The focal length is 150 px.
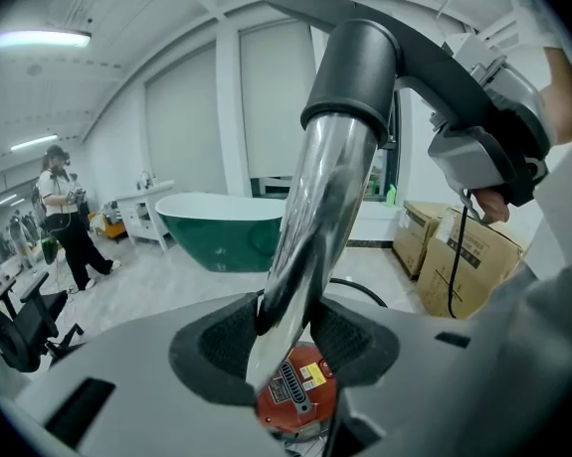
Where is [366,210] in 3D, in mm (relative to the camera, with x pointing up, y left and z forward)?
(173, -785, 1357)

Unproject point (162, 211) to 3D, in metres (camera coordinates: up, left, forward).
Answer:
(0.128, 0.988, 0.993)

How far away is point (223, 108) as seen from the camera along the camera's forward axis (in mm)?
1200

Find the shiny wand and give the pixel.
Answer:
[312,217]

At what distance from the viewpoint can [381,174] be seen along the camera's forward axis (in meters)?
1.57

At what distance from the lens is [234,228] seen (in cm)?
100.8

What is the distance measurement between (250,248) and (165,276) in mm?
929

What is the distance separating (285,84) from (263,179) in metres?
1.23

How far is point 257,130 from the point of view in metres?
1.39

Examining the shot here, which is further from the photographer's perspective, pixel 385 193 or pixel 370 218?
pixel 385 193

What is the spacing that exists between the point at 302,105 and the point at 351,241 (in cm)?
149.3

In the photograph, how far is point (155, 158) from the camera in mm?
1706

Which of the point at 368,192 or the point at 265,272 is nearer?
the point at 265,272

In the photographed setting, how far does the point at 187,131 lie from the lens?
1.49m

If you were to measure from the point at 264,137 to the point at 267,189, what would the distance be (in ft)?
2.84

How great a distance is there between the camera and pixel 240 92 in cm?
120.5

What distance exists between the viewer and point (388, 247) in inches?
57.53

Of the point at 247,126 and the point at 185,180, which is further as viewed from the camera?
the point at 185,180
